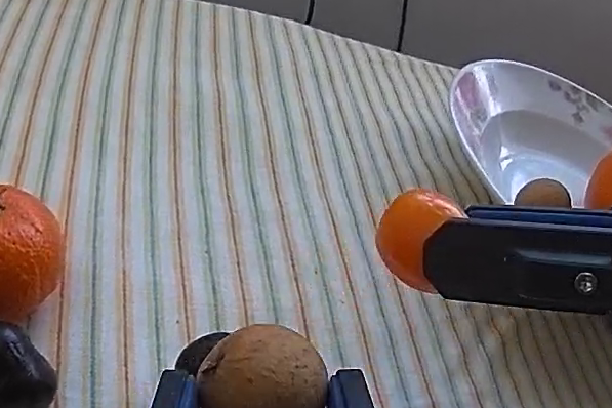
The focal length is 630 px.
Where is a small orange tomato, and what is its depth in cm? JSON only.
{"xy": [414, 213], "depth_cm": 14.4}
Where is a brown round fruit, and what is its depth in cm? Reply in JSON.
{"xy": [544, 190], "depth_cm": 23.6}
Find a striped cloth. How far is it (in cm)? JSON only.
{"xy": [220, 158], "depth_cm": 23.6}
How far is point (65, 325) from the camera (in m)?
0.17
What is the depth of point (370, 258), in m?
0.22
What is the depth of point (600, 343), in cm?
22.5
